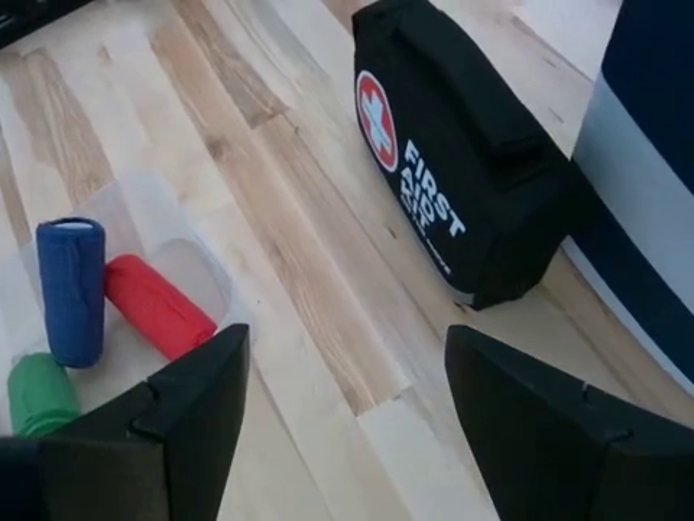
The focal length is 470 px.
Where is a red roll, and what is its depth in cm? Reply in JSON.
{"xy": [161, 311], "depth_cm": 32.2}
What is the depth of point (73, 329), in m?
0.319
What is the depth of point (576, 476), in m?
0.062
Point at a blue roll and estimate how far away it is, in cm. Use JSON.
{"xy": [70, 238], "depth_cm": 29.9}
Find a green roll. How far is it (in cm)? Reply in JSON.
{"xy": [41, 391], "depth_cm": 28.5}
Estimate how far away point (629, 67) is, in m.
0.193
